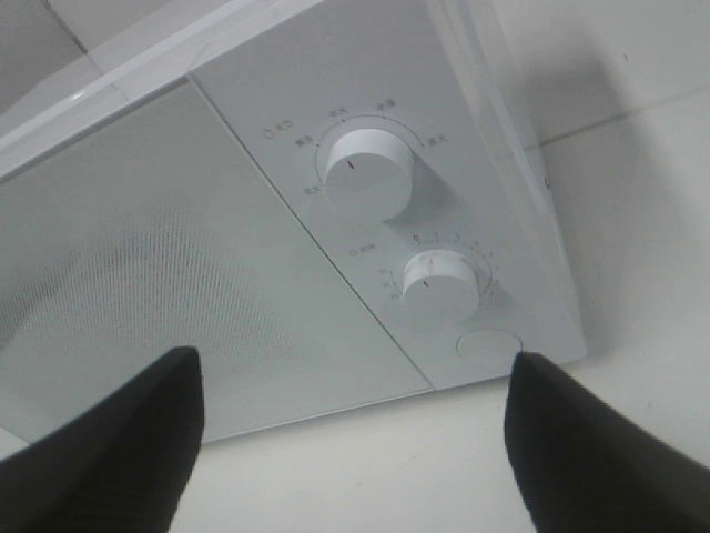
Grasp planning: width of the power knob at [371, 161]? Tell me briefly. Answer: 3.5 centimetres or so.
